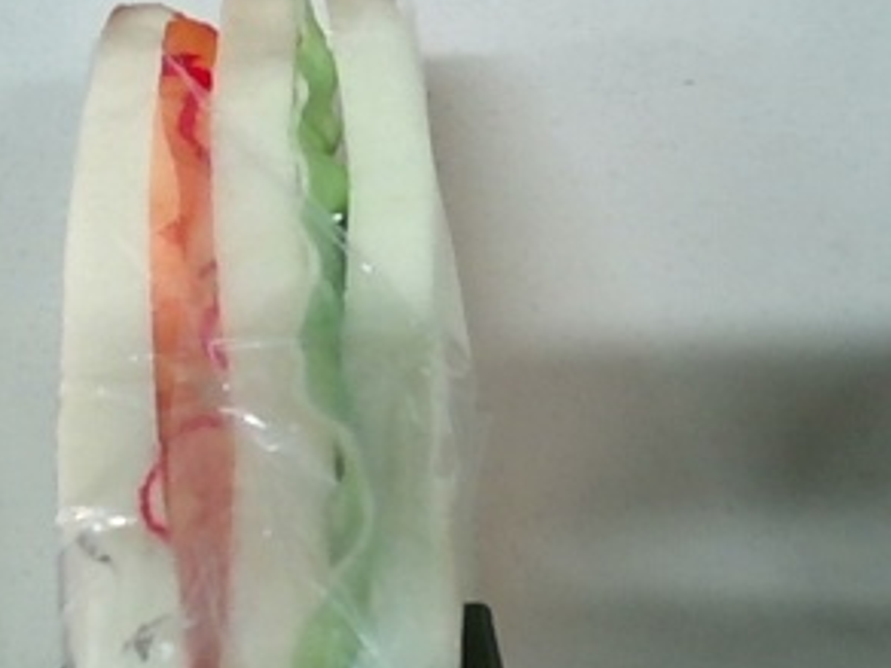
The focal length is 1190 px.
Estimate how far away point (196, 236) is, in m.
0.134
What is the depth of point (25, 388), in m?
0.233
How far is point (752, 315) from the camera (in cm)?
21.4
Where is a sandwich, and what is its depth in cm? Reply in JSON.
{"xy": [266, 367], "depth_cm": 12.8}
